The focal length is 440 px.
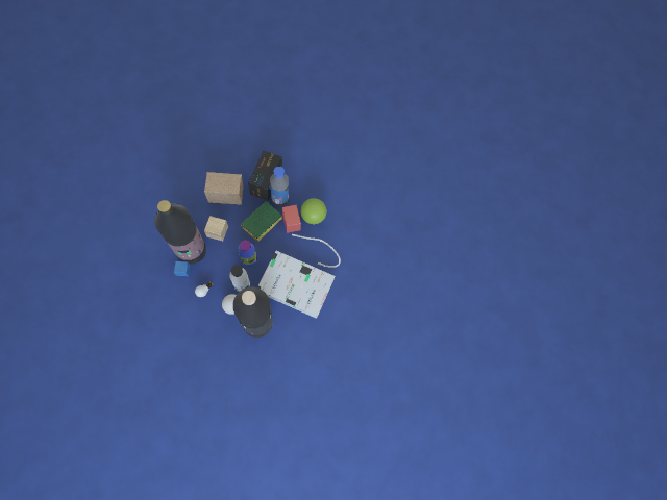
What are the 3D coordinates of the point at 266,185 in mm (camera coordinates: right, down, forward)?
(-205, -195, 1328)

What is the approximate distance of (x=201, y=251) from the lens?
1.270m

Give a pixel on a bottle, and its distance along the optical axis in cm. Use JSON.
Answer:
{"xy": [179, 231], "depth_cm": 108.4}

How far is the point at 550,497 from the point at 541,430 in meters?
0.167

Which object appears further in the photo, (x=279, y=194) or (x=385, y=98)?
(x=385, y=98)

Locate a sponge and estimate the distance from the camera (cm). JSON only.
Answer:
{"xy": [262, 221], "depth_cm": 133.9}

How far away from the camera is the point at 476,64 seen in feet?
5.494

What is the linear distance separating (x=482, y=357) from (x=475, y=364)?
28mm

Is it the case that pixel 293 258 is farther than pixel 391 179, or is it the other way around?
pixel 391 179

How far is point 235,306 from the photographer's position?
3.373 feet

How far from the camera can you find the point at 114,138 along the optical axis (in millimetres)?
1418

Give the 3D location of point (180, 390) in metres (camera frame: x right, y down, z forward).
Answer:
(-0.414, 0.380, 1.182)

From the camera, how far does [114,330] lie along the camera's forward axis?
1216mm

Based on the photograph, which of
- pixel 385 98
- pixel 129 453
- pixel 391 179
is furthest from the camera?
pixel 385 98

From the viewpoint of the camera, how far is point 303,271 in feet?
4.251

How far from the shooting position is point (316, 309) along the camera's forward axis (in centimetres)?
126.0

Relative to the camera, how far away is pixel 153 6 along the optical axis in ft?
5.300

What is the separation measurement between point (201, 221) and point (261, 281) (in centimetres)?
27.9

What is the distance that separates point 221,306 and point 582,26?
181.4cm
